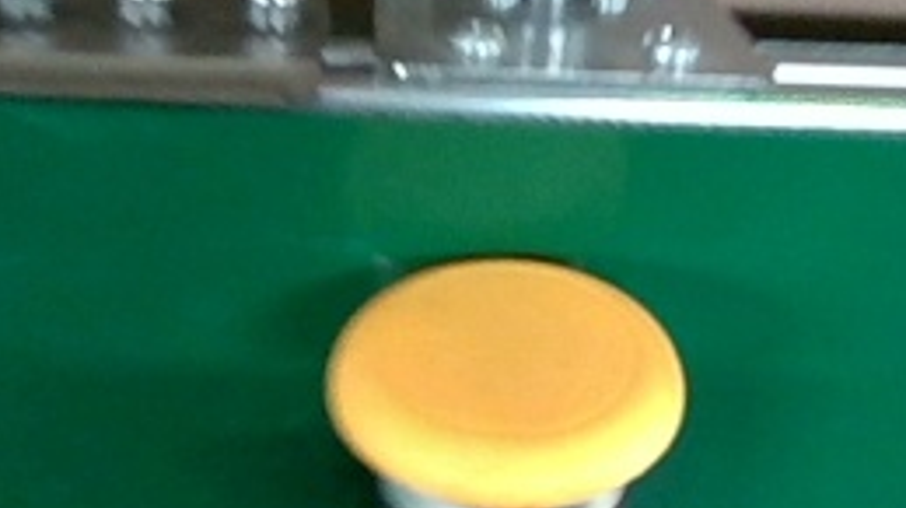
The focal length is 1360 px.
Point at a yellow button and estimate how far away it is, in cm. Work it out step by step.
Pixel: (494, 383)
Opposite edges: (330, 387), (683, 387)
Apparent size = 683 - 330 = 353 px
True size ≈ 4.1 cm
Distance from the camera = focal length * true size / apparent size = 1360 * 4.1 / 353 = 15.8 cm
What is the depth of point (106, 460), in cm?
17.5
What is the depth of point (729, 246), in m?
0.171
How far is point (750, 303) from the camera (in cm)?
17.4
